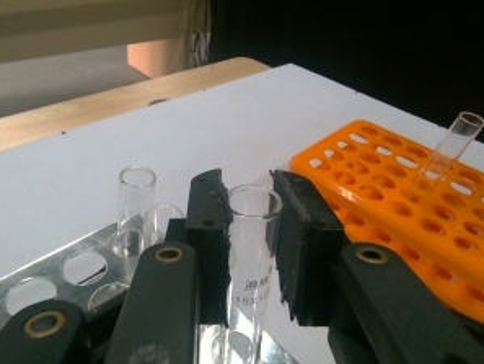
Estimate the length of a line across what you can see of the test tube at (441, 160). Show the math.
Physical span ~ 6.5 cm
Opposite edges: (420, 190), (475, 115)
Span in the image = sqrt((475 - 420)**2 + (190 - 115)**2) = 93 px
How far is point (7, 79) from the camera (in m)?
1.891
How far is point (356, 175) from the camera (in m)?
0.271
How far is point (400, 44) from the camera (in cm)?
100.0
